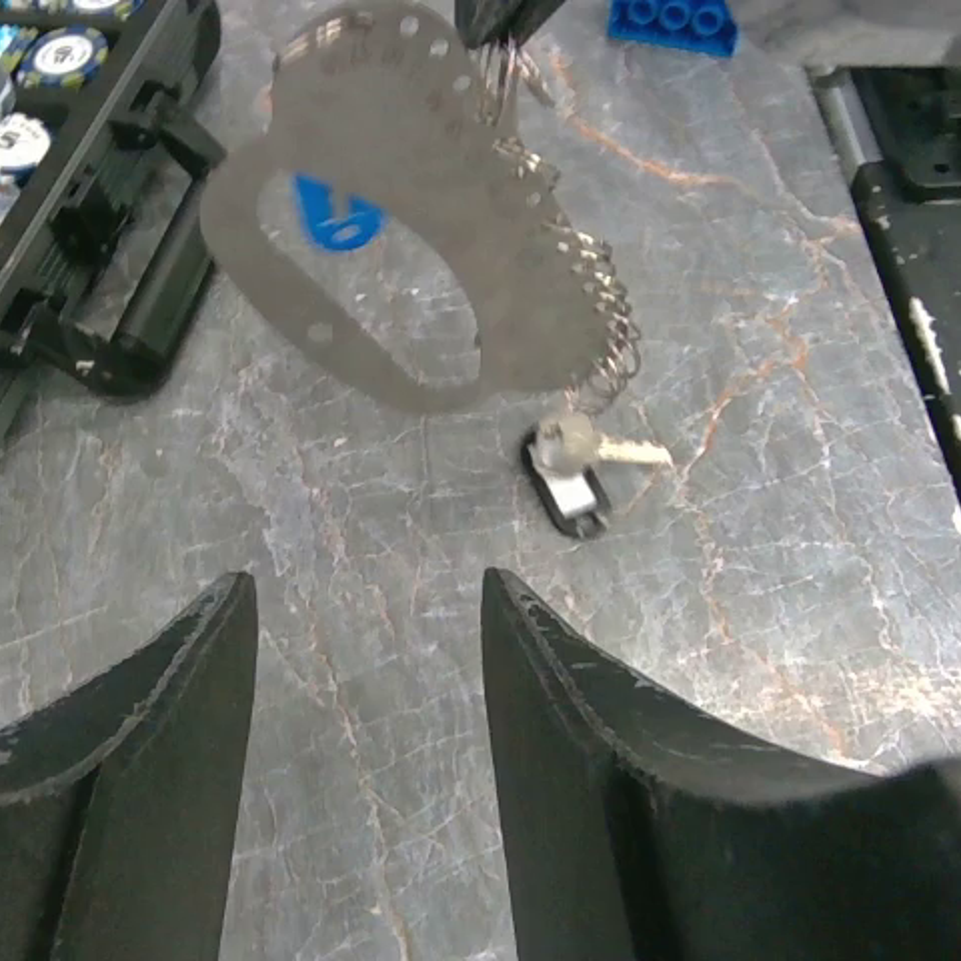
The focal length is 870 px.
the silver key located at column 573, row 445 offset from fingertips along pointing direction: 13.2 centimetres.
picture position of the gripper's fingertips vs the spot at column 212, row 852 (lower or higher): Higher.
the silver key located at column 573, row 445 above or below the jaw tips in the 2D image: Above.
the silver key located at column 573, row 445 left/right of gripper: Right.
